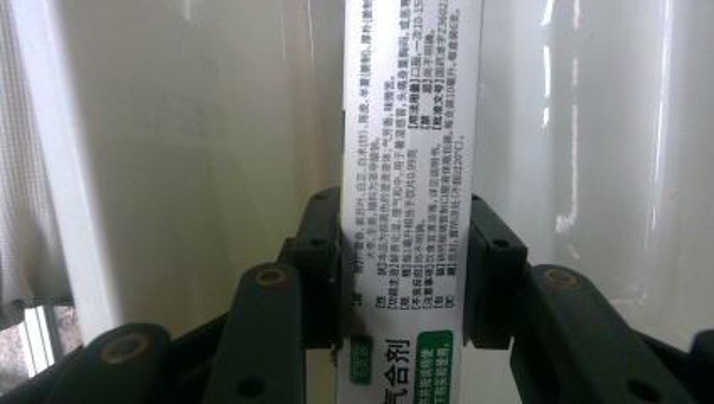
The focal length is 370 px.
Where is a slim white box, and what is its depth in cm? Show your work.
Pixel: (408, 152)
Edges: (340, 200), (469, 203)
Span in the image = sqrt((469 - 340)^2 + (203 - 200)^2) = 129 px
Real span: about 2.9 cm
Distance = focal length * real span / span in the image = 370 * 2.9 / 129 = 8.3 cm
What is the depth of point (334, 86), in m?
0.173
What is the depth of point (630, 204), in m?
0.167
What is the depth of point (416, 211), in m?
0.083
